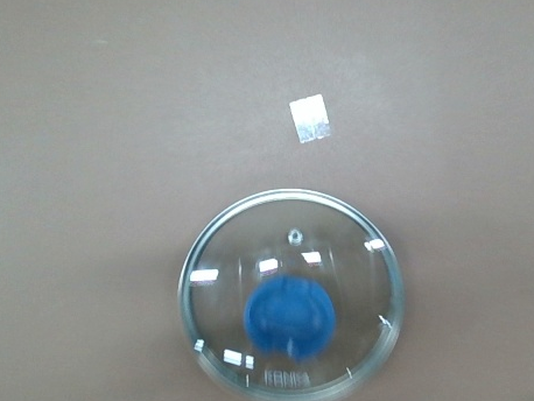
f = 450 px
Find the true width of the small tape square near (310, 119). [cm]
About 2.6 centimetres.
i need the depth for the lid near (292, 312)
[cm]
About 32.9 centimetres.
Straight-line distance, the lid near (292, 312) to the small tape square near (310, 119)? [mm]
About 142 millimetres.
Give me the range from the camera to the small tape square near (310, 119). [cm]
About 33.2 centimetres.
